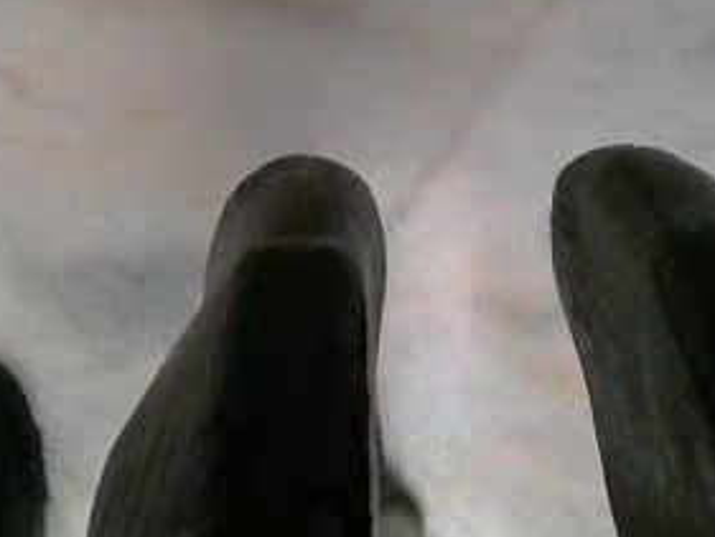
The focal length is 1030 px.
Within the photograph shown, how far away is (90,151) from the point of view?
0.634m

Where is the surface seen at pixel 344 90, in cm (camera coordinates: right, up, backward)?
(-0.8, 11.2, -63.3)

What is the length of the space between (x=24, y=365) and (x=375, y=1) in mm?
316

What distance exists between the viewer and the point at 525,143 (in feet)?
2.084

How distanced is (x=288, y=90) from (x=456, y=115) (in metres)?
0.106

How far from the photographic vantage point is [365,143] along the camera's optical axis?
0.634 meters

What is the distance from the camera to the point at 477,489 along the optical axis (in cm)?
63.9

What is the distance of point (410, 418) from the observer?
25.14 inches

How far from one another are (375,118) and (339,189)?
21.67 inches

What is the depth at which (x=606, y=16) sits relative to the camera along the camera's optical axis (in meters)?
0.633

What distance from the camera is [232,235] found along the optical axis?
8.5 cm

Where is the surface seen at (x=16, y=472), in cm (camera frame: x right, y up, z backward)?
(-19.5, -11.5, -59.5)

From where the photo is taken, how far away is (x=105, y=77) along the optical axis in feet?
2.076

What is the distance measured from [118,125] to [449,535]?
32.1 centimetres

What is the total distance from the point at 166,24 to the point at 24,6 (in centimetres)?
9.4

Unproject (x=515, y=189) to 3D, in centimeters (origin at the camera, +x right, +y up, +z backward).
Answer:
(9.7, 5.0, -63.6)

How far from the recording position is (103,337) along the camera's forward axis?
2.094ft
